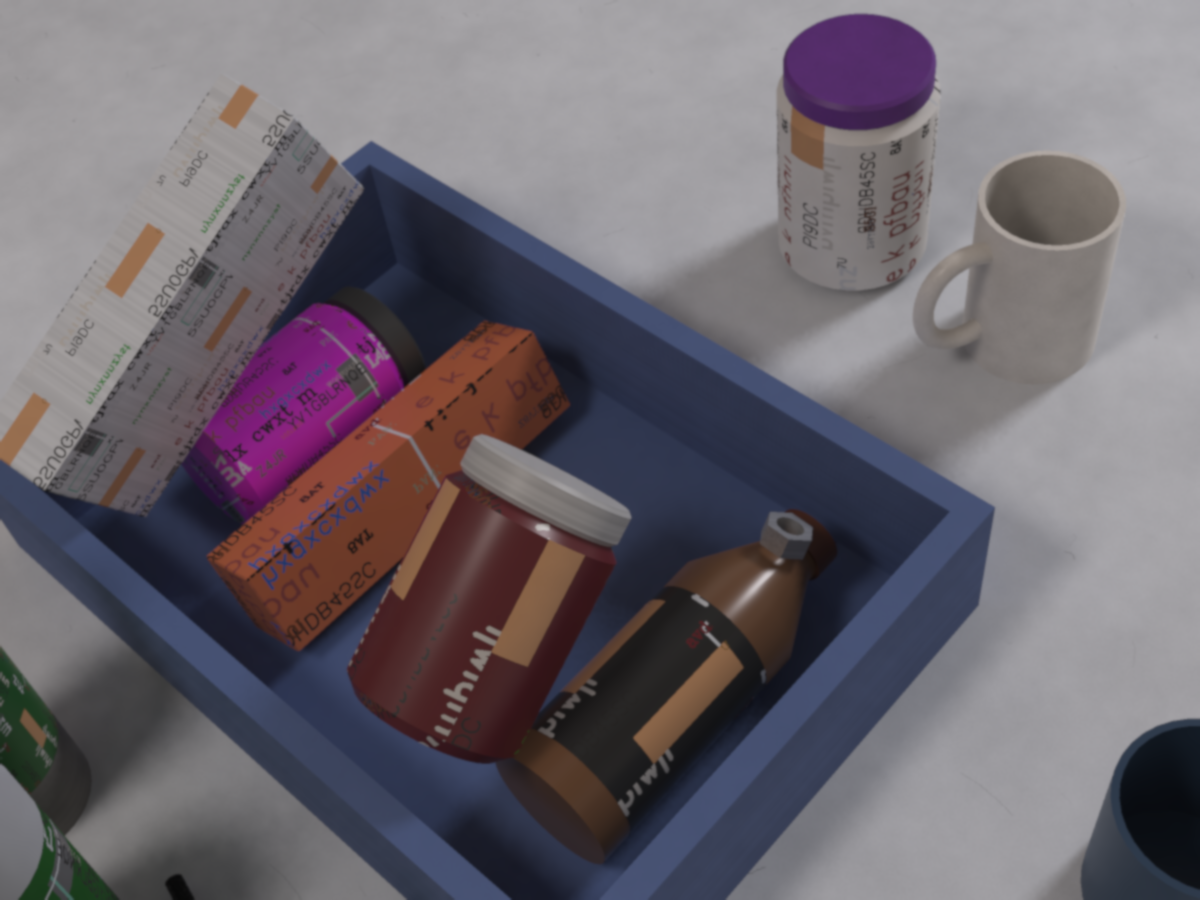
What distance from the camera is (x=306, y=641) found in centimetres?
70.0

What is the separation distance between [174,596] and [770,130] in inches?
16.70

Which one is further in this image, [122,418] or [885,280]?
[885,280]

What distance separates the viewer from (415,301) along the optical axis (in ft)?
2.775

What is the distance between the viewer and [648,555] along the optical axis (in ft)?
2.396

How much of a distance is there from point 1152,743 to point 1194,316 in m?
0.291

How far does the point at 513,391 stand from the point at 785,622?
181 mm

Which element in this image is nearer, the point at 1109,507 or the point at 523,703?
the point at 523,703

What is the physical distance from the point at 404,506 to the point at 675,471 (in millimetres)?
133

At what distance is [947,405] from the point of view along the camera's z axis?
2.529ft

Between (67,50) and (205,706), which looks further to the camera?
(67,50)

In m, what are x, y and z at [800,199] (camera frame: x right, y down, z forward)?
(0.100, -0.125, 0.783)

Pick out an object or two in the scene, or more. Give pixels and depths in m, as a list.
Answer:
- jar (487, 603): 0.570 m

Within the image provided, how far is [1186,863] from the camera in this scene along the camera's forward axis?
2.020ft

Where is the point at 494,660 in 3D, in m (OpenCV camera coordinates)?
(-0.038, 0.077, 0.573)

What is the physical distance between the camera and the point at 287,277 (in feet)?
2.312

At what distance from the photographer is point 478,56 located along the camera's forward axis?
97.4cm

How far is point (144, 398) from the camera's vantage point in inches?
25.79
